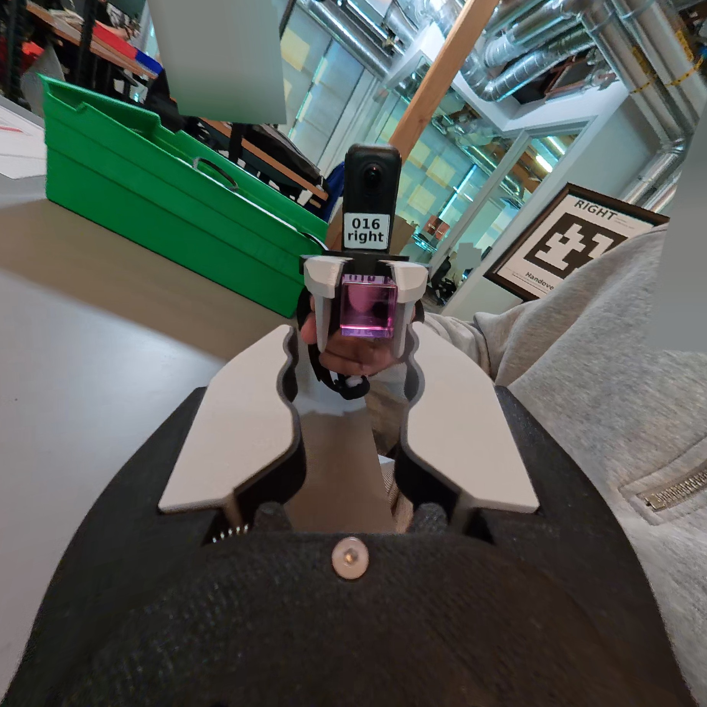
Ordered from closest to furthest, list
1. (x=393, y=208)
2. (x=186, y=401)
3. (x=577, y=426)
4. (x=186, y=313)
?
(x=186, y=401)
(x=577, y=426)
(x=393, y=208)
(x=186, y=313)

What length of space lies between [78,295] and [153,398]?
0.360 ft

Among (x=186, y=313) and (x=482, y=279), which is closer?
(x=186, y=313)

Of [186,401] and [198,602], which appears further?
[186,401]

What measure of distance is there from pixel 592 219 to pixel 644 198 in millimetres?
2675

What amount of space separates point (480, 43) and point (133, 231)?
452.8 cm

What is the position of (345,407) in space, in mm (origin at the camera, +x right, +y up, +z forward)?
(-8, -53, 306)

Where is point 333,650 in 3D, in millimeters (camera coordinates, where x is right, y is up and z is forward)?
(-3, -39, 42)

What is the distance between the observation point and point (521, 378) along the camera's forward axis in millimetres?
286

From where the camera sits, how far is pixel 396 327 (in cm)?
19.0

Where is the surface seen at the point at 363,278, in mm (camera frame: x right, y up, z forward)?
(5, 35, 142)

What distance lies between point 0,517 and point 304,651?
0.152 meters

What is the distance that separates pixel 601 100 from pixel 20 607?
3.986 meters

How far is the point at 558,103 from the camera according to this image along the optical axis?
305.7 cm

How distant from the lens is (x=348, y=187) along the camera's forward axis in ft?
0.813

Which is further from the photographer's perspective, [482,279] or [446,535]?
[482,279]

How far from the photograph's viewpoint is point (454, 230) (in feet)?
12.656

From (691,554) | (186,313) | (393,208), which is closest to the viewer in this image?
(691,554)

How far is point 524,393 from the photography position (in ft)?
0.905

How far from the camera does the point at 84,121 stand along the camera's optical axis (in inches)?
10.53

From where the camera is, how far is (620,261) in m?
0.270

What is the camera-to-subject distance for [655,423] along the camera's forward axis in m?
0.187

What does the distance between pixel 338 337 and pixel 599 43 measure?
10.407ft
